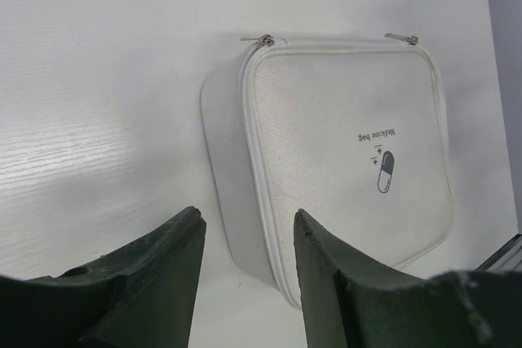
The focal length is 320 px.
from the fingertips, is the small pill logo under 3 inches away No
